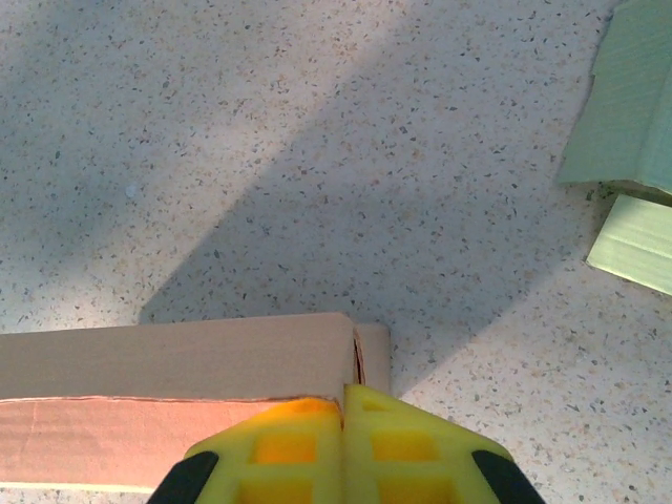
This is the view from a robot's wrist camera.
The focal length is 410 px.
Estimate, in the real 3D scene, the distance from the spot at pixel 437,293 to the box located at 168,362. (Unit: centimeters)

~13.6 cm

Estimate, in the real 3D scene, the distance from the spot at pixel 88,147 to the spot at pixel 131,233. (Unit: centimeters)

~7.0 cm

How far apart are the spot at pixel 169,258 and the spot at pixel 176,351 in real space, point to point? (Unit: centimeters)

~14.0 cm

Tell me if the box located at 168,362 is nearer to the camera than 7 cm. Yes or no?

no

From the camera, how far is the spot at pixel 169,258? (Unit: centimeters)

~23.7 cm

